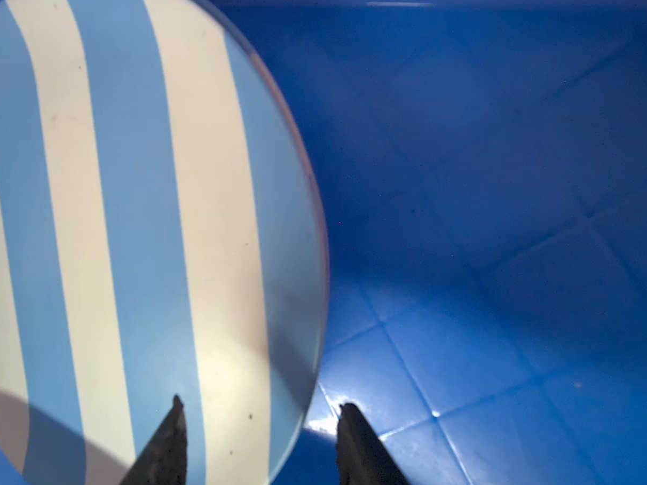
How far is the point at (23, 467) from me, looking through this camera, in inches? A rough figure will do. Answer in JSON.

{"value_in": 6}

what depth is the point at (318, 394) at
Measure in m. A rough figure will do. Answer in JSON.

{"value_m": 0.15}

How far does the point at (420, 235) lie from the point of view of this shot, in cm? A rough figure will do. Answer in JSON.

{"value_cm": 14}

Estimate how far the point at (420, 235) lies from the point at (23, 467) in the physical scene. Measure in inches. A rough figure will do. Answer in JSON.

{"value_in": 8}

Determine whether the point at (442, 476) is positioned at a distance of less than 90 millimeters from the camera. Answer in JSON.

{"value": false}

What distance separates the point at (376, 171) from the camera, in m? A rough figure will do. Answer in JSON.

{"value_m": 0.14}

